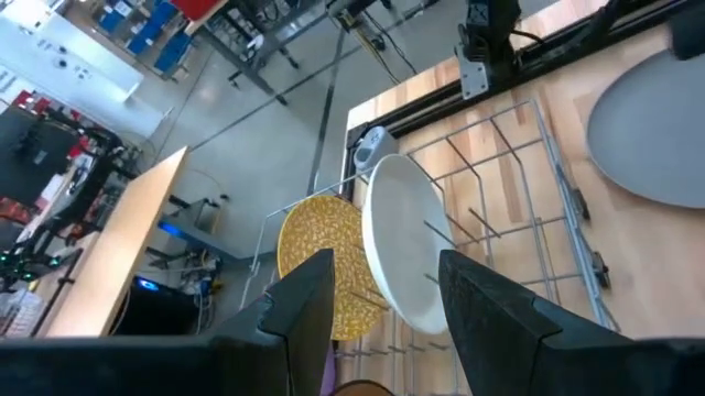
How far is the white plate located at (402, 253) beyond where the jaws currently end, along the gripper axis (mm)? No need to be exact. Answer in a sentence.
In the gripper's forward direction, the gap from the tips to the white plate located at (402, 253) measures 289 mm.
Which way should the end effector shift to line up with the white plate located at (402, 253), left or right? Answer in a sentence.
Aligning the TCP with the white plate located at (402, 253) requires a shift to the right.
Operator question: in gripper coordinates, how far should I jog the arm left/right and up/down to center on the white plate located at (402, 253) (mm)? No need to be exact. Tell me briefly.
Move 46 mm right and 151 mm down.
